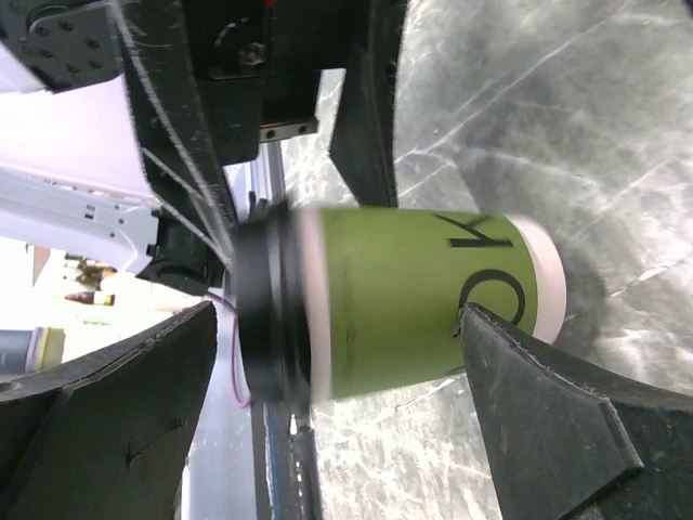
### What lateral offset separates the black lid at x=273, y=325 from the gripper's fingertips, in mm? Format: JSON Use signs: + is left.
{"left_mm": 21}

